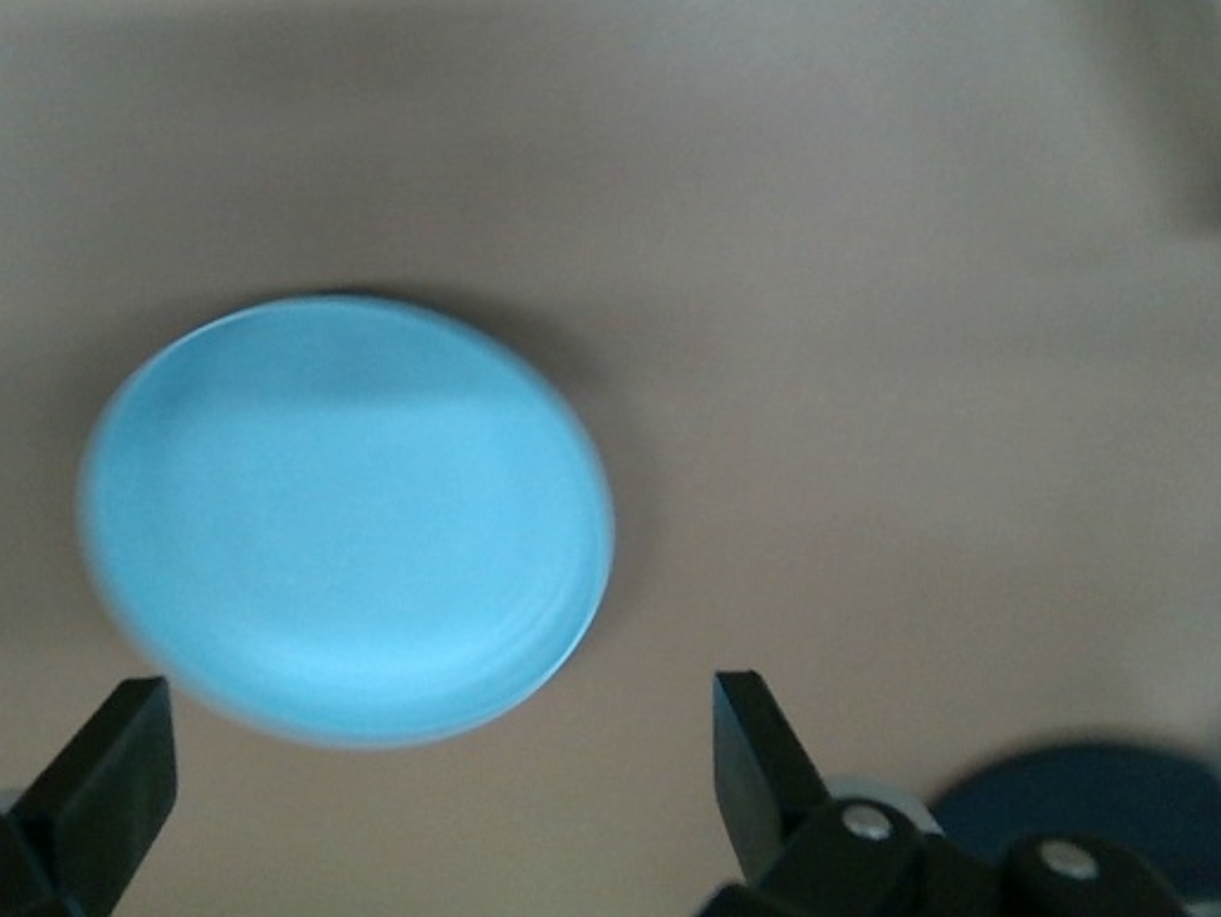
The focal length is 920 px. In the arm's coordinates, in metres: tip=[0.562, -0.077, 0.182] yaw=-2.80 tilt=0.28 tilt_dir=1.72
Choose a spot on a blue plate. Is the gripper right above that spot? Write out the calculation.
Blue plate: pixel (345, 511)
Spot straight below the gripper: (500, 311)
Error right in the image ~ -0.065 m
Error up in the image ~ -0.087 m
Image right, in the arm's axes = (cos(yaw), sin(yaw)) = (cos(-2.80), sin(-2.80)) = (-0.942, -0.335)
Image up, in the arm's axes = (-sin(yaw), cos(yaw)) = (0.335, -0.942)
Move = error right * image right + error up * image up = -0.065 * (-0.942, -0.335) + (-0.087) * (0.335, -0.942) = (0.032, 0.104) m
Target = tip + move = (0.562, -0.077) + (0.032, 0.104) = (0.594, 0.027) m
Distance to move = sqrt(0.032**2 + 0.104**2) = 0.109 m
Lined up (within 0.02 m)? 0.109 >= 0.02, so no
